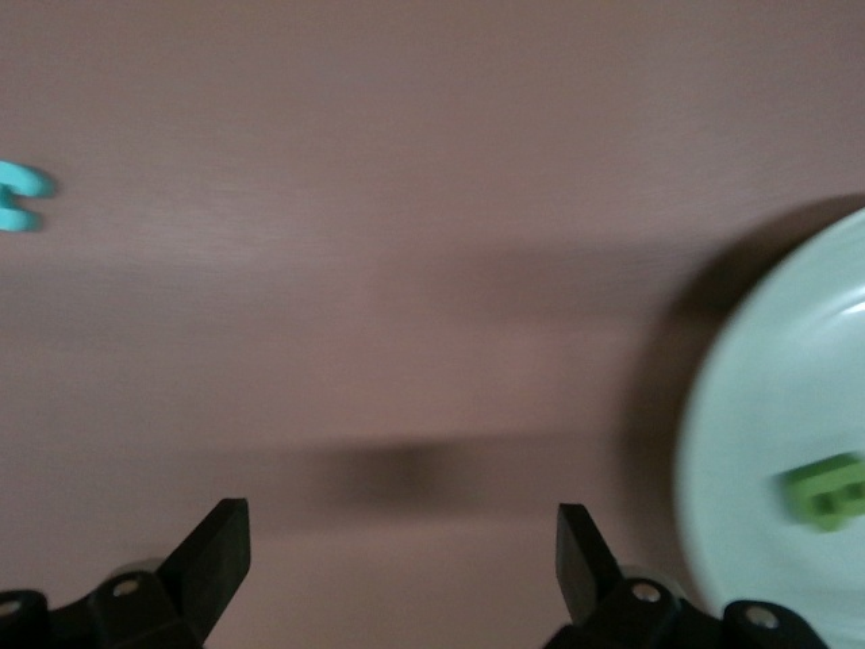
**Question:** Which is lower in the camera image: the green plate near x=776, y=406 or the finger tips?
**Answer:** the finger tips

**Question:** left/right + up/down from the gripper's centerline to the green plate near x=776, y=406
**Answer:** right 14.4 centimeters, up 2.9 centimeters

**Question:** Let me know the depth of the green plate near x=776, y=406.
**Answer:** 20.4 centimeters

